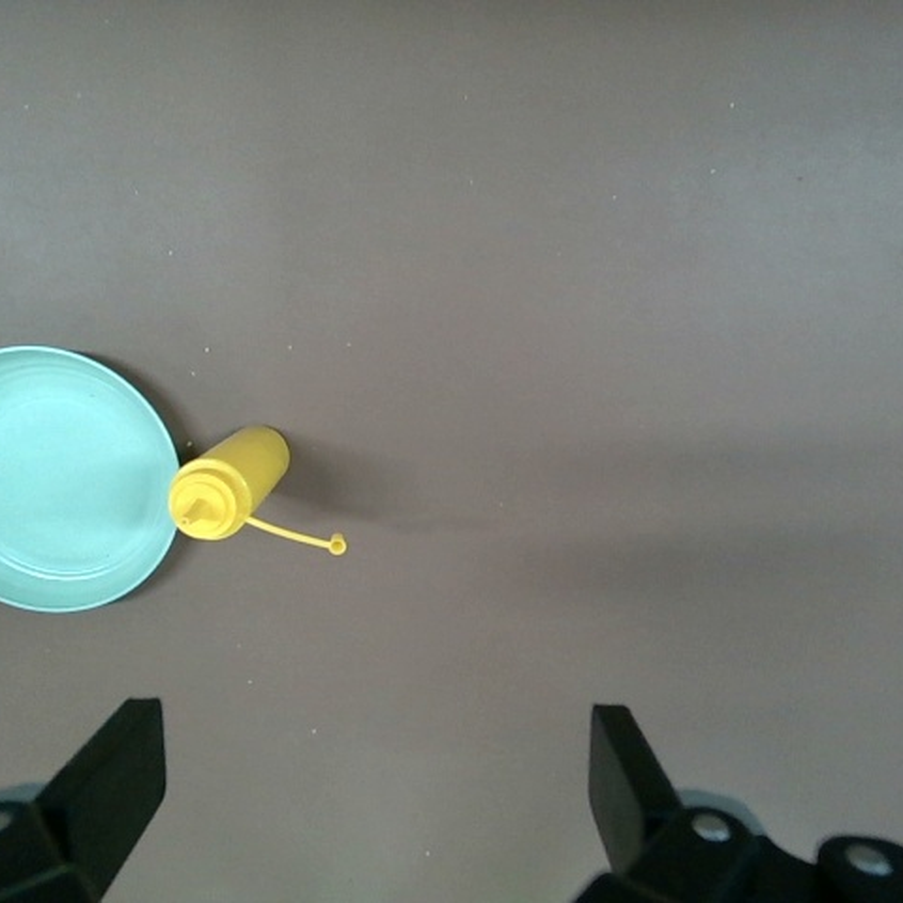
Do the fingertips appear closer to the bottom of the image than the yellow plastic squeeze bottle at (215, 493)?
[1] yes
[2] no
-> [1]
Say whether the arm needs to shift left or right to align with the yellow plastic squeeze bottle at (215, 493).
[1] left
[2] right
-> [1]
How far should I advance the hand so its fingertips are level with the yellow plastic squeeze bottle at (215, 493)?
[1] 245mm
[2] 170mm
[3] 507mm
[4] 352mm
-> [1]
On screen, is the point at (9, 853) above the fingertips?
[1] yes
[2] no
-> [2]
